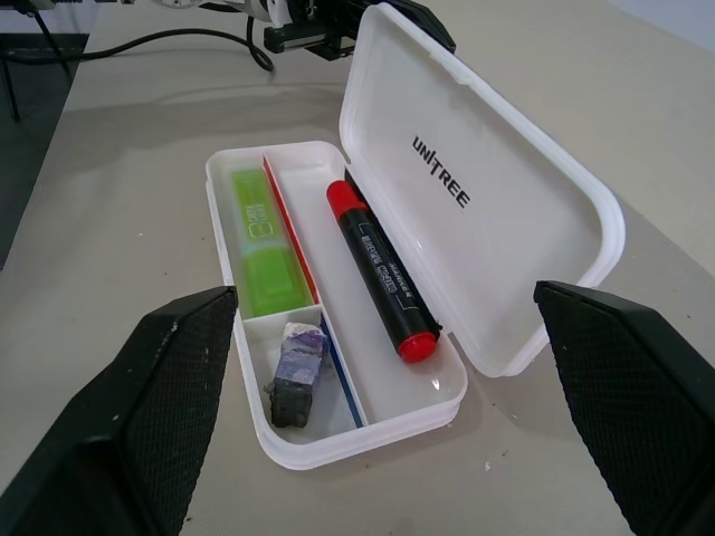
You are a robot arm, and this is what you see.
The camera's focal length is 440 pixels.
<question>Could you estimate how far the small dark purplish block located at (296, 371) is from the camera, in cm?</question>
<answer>18 cm.</answer>
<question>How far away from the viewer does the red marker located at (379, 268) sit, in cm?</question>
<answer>It's about 22 cm away.</answer>
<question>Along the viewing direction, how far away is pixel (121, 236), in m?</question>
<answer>It's about 0.25 m away.</answer>
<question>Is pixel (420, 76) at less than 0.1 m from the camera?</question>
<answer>Nope</answer>
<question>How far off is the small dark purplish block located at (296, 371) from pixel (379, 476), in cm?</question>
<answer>Roughly 5 cm.</answer>
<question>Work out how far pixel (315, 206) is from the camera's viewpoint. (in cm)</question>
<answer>Roughly 27 cm.</answer>
